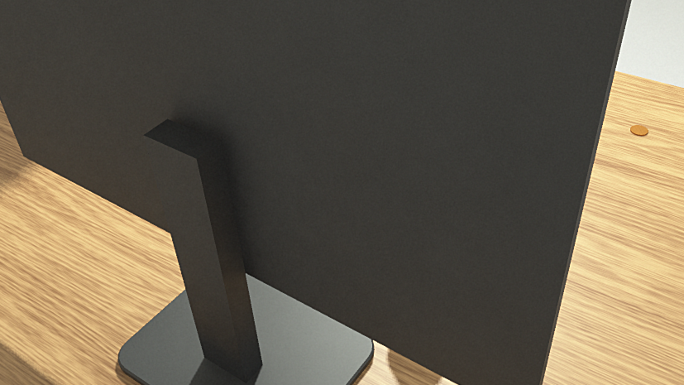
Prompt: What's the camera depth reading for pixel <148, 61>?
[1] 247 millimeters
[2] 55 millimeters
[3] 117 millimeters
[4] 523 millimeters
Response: 4

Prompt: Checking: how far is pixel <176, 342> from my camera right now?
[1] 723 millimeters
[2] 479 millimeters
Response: 1

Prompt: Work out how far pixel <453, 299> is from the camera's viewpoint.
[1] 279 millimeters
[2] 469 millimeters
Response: 2

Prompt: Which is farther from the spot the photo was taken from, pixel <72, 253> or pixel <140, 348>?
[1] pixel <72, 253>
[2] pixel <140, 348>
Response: 1

